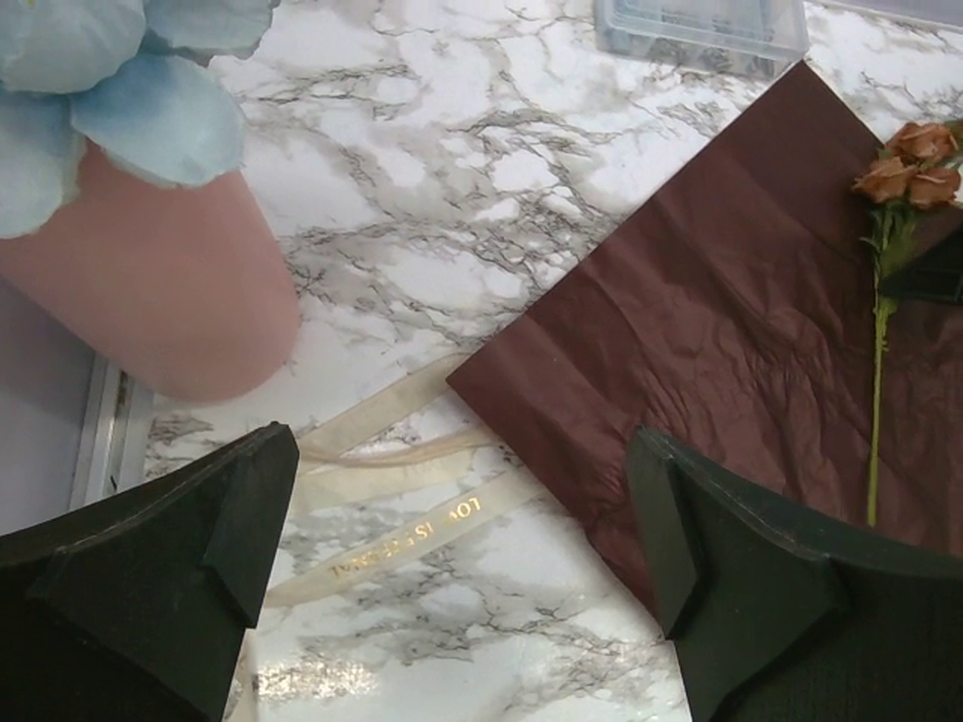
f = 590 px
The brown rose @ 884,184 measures 4cm across.
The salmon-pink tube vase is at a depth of 25cm.
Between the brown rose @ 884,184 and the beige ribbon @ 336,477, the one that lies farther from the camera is the brown rose.
